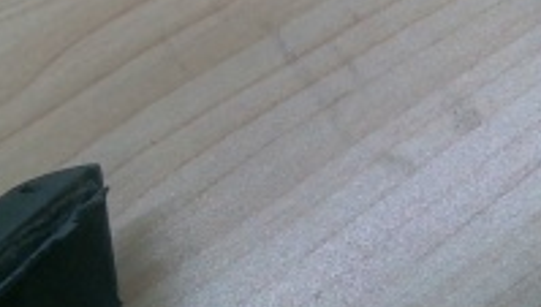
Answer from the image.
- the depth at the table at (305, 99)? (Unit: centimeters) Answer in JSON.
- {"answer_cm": 11.3}
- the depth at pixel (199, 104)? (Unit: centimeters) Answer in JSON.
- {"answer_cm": 11.6}
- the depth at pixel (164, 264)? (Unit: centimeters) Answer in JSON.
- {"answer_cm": 10.3}
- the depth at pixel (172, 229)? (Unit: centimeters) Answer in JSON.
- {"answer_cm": 10.5}
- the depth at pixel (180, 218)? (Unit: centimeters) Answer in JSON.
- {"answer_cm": 10.6}
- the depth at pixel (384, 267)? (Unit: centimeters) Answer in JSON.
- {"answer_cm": 9.8}
